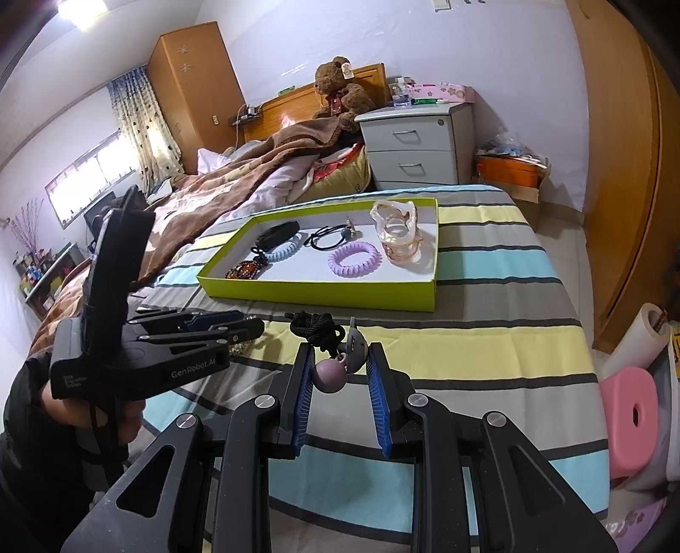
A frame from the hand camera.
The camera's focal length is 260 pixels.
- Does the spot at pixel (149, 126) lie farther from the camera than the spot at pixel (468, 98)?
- yes
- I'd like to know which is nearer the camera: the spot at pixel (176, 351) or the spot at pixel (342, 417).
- the spot at pixel (176, 351)
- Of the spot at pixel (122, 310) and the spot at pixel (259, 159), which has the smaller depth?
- the spot at pixel (122, 310)
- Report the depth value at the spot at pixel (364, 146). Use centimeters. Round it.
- 106 centimetres
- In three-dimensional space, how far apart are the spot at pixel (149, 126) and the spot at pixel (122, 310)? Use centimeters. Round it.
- 299 centimetres
